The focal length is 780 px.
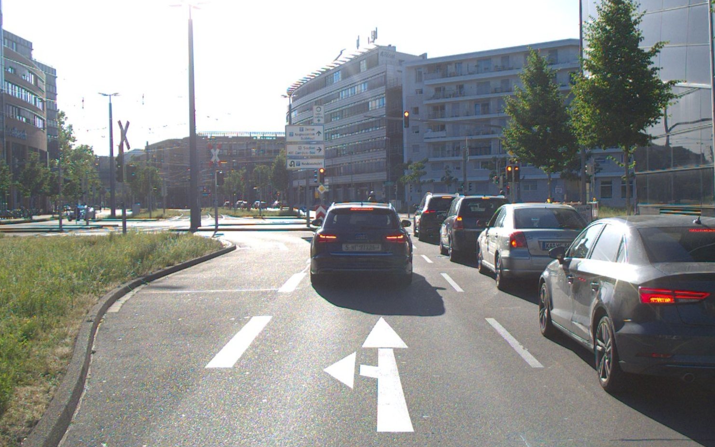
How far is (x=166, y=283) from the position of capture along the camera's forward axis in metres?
14.6

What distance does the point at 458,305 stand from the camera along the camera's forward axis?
1103 centimetres

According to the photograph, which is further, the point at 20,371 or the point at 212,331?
the point at 212,331

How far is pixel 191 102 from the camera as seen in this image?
4491 centimetres

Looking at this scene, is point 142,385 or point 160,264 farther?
point 160,264

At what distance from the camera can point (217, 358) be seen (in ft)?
24.7

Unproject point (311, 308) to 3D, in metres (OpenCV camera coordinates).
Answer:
(-0.63, 1.12, 10.78)

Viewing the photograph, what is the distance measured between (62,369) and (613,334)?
464cm

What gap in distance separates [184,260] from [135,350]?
434 inches

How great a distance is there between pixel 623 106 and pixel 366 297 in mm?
12671

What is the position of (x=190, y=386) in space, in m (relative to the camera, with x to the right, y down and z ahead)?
(-1.35, 1.26, 6.36)

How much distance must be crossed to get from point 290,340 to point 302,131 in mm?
31869

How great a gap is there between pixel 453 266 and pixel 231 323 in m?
8.20

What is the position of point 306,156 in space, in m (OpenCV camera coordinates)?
(-2.59, -3.28, 39.70)

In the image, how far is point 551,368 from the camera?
7021 mm

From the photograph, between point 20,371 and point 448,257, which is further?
point 448,257

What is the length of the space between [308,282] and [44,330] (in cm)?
591

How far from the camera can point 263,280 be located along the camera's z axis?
48.0 ft

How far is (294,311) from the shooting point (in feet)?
34.0

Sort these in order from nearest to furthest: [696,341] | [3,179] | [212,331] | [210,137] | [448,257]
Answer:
[696,341] → [212,331] → [448,257] → [210,137] → [3,179]

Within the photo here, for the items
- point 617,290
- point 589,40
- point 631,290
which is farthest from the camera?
point 589,40

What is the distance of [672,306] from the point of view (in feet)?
18.6

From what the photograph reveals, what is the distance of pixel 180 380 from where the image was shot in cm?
665
